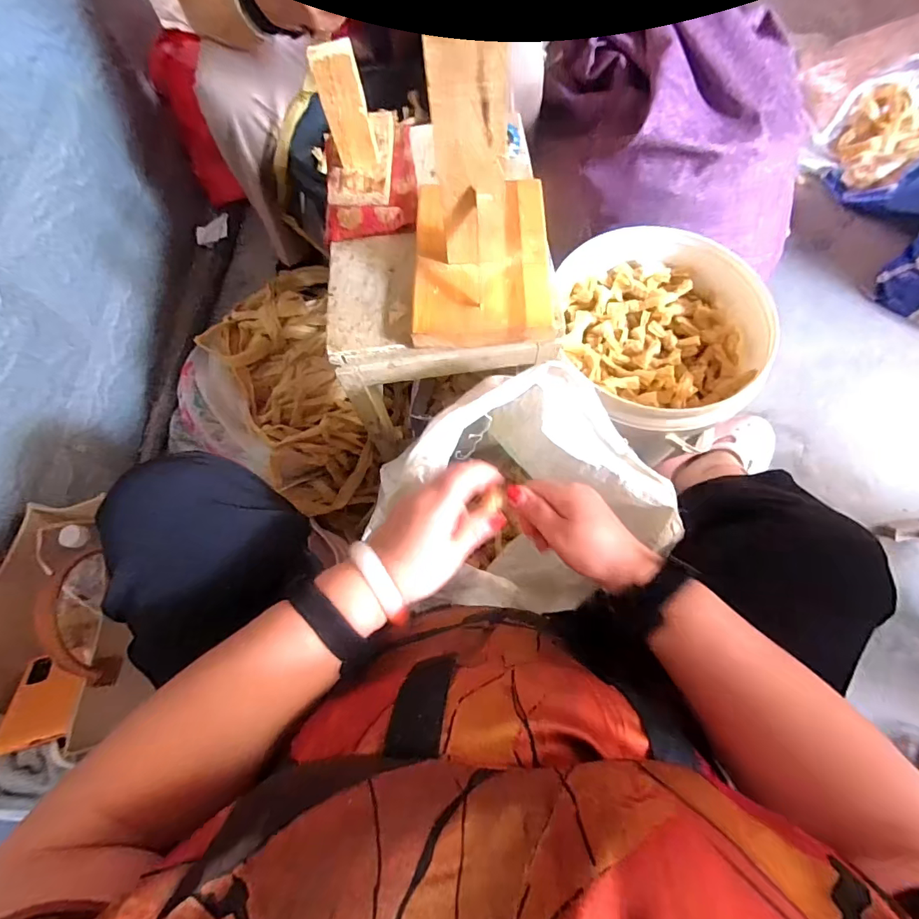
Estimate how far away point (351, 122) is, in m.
0.48
